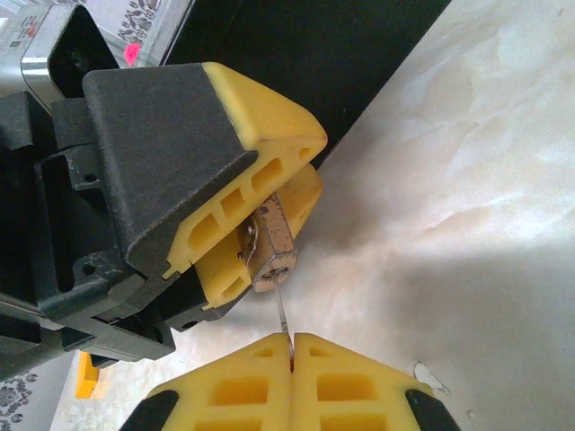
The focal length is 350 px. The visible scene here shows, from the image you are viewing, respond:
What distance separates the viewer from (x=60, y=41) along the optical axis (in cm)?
12.4

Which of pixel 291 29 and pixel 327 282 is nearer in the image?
pixel 291 29

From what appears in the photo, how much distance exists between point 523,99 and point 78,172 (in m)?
0.127

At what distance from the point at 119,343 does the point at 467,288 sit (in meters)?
0.102

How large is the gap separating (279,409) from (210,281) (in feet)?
0.217

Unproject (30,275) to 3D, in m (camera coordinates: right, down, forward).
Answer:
(-0.058, 0.013, 0.079)

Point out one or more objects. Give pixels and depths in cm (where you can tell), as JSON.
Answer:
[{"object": "padlock", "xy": [271, 245], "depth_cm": 10.7}, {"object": "key", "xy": [283, 314]}]

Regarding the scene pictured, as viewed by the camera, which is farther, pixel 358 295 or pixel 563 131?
pixel 358 295

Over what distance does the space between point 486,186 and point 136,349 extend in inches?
4.75

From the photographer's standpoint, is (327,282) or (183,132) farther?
(327,282)

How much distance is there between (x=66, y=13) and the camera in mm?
131

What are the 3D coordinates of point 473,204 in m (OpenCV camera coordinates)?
(0.056, -0.005, 0.107)

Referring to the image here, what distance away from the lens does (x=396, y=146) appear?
0.140 m

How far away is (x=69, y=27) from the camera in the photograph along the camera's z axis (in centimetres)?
13.0

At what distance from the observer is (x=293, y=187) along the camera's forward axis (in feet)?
0.425

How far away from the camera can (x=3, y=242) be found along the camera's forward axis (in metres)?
0.077

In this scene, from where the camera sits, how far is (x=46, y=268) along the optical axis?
8.0cm

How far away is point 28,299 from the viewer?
0.076m
